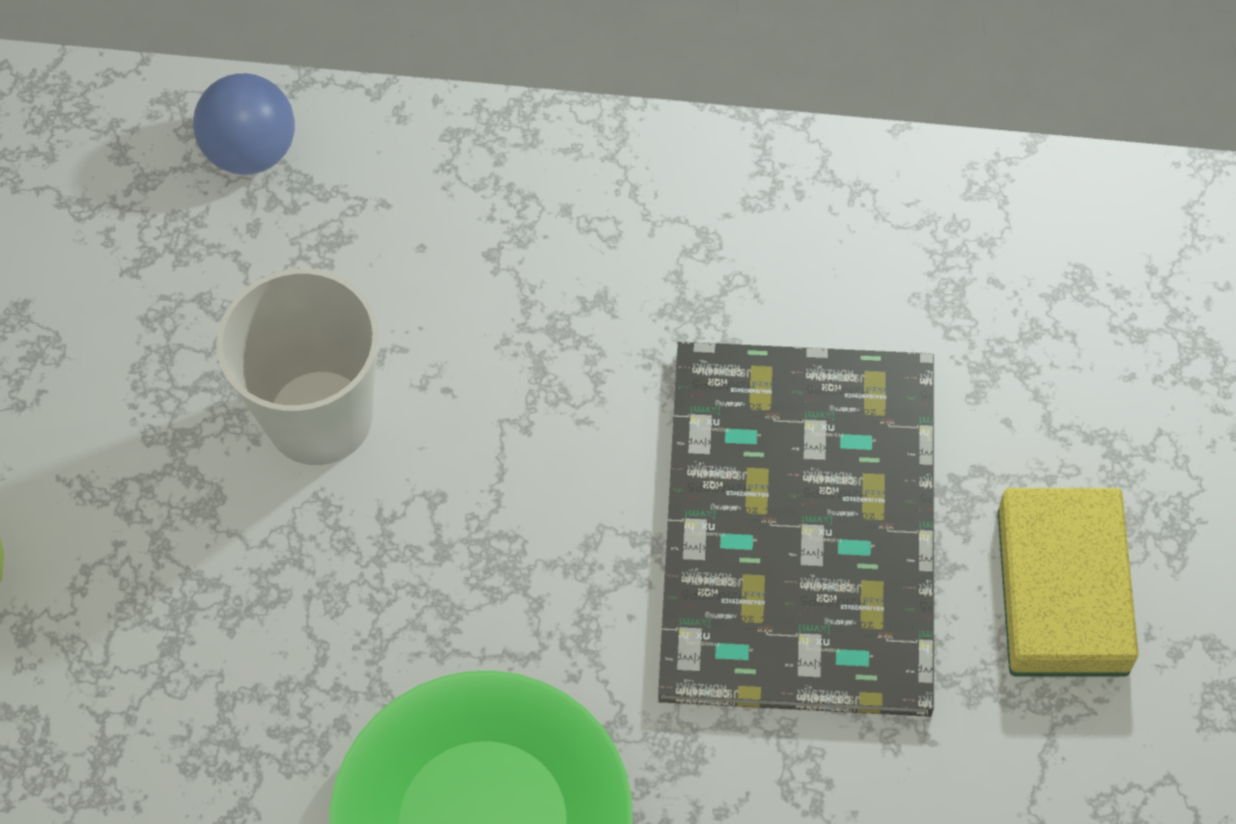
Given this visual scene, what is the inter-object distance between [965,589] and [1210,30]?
1.29 metres

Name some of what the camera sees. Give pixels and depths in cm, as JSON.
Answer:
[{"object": "book", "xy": [800, 531], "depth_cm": 124.1}, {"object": "cup", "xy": [303, 362], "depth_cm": 128.7}]

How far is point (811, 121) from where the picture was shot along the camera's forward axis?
1370 millimetres

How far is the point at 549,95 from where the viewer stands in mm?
1380

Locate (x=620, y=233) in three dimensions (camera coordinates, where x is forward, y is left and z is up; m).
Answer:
(1.338, -0.001, 0.100)

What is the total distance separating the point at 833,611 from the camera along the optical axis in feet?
4.00

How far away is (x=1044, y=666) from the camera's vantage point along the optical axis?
3.943ft

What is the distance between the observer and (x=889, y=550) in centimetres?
123.6

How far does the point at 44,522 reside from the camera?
126.3 cm

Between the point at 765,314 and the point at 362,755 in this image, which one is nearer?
the point at 362,755

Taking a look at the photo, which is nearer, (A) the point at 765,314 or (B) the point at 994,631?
(B) the point at 994,631

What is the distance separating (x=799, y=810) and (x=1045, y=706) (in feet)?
0.45

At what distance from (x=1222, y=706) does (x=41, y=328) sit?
2.173 ft

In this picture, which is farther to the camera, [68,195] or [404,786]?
[68,195]

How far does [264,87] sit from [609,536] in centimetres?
31.9

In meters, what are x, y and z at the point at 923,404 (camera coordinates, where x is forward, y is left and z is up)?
(1.273, -0.163, 0.004)

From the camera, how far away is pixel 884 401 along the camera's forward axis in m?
1.27

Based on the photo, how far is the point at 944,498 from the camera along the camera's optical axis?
4.140 feet
